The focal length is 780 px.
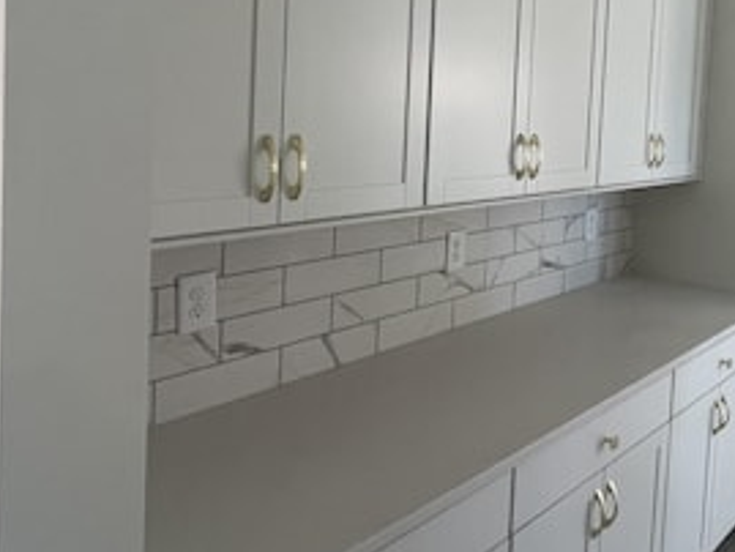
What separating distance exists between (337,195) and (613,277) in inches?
71.0

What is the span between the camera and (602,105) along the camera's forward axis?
211 centimetres

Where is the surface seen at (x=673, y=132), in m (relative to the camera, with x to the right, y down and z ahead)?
(1.05, -0.48, 2.49)

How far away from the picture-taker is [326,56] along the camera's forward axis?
4.56 ft

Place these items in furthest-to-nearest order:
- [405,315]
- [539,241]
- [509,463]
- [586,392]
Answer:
[539,241] → [405,315] → [586,392] → [509,463]

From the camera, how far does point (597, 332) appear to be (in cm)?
227

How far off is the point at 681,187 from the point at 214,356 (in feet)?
6.20

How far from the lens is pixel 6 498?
31.2 inches

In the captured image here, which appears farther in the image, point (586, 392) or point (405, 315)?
point (405, 315)

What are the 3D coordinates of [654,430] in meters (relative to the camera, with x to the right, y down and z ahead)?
(0.77, 0.41, 2.05)

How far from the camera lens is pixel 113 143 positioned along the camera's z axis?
0.77 m

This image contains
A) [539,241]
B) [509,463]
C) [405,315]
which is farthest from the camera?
[539,241]

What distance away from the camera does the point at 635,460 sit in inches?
78.4

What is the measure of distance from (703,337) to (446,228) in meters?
0.84

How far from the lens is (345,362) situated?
204cm

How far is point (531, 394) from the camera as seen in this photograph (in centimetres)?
182

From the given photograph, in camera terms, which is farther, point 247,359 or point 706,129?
point 706,129

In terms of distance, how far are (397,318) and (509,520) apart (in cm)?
69

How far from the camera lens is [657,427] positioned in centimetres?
207

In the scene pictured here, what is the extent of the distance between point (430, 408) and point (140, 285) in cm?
103

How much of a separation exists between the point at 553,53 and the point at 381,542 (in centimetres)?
121

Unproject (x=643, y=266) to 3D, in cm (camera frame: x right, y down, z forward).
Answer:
(110, -3, 298)
